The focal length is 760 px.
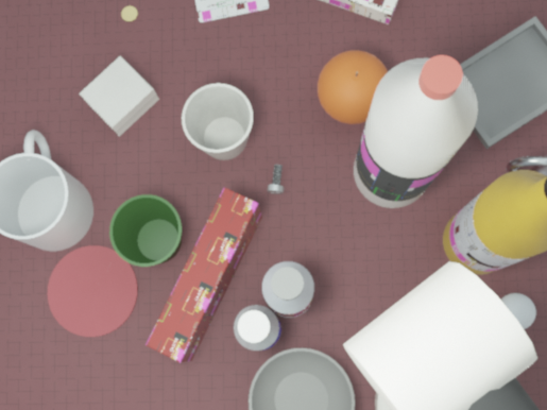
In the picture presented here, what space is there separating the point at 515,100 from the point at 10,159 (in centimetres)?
56.9

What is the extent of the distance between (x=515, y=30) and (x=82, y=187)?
531 millimetres

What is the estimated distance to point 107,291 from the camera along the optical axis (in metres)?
0.86

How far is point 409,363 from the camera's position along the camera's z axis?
1.584 ft

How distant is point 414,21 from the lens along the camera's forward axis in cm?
90.7

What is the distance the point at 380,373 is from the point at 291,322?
365mm

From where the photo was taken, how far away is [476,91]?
88.6cm

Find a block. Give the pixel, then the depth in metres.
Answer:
(119, 96), 0.863 metres

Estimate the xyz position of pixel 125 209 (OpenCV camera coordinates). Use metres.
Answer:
(-0.159, 0.005, 0.808)

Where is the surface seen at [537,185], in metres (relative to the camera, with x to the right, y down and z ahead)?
(0.206, -0.015, 0.598)

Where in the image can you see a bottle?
[257, 327]

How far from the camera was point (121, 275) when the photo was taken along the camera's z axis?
33.82 inches

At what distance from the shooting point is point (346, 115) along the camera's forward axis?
2.737 ft

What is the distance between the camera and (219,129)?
887mm

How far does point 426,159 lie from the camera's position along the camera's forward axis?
25.42 inches
